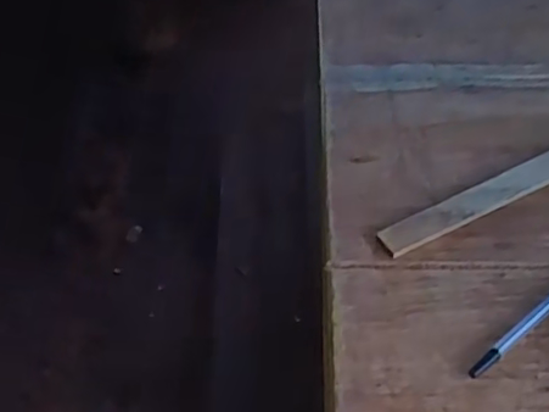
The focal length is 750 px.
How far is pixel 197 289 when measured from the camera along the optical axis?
1614 millimetres

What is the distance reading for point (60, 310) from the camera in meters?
1.549

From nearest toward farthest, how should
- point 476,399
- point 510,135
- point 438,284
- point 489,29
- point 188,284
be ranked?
point 476,399 → point 438,284 → point 510,135 → point 489,29 → point 188,284

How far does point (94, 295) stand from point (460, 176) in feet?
3.698

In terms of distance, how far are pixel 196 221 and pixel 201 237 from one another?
0.040 m

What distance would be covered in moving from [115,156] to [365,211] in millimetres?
1219

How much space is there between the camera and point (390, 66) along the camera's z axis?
697 millimetres

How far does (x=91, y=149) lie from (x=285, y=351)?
63.3cm

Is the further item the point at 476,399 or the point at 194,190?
the point at 194,190

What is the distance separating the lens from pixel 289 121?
1.648m

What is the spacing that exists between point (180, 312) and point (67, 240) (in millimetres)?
309

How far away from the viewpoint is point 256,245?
1.627 metres

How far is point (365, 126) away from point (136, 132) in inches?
45.02

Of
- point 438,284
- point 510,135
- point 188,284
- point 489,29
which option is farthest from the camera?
point 188,284

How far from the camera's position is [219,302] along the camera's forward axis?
1595 mm

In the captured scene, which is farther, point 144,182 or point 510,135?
point 144,182

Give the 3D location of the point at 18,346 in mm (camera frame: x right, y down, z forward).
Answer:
(-510, 280, 1497)

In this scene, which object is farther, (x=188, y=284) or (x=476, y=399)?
(x=188, y=284)

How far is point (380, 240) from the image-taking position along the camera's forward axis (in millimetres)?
552

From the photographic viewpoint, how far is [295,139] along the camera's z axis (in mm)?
1645

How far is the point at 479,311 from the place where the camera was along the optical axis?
514 mm

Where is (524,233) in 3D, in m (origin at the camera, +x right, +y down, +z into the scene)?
(0.184, 0.020, 0.556)

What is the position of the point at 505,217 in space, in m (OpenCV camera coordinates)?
(0.174, 0.009, 0.568)
